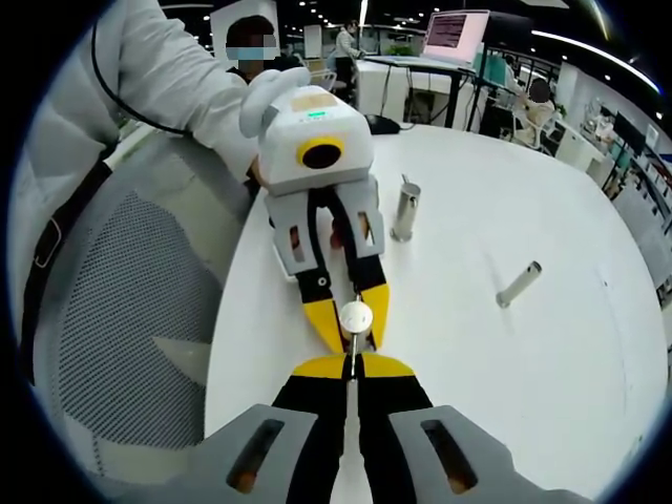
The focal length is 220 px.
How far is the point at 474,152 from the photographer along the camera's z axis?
384mm

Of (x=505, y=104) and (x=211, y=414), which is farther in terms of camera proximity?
(x=505, y=104)

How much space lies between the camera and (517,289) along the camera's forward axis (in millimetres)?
162

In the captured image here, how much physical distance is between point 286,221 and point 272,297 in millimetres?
83

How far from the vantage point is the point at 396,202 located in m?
0.28

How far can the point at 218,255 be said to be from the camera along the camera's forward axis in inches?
10.13

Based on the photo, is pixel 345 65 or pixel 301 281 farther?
pixel 345 65

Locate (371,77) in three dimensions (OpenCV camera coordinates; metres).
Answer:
(0.207, -1.465, 1.371)

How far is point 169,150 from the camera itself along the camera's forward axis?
0.581 feet

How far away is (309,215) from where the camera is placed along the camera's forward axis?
16.0 cm

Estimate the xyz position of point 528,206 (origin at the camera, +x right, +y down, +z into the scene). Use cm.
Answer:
(31.7, -8.8, 28.3)

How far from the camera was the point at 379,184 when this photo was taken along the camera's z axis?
0.30 m

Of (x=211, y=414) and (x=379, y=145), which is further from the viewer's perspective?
(x=379, y=145)

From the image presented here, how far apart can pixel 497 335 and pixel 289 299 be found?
0.665ft

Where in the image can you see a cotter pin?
(354, 344)

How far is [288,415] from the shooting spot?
5.2 centimetres

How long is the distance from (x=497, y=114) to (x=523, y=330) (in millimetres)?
2333

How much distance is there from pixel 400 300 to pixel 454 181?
0.23 m
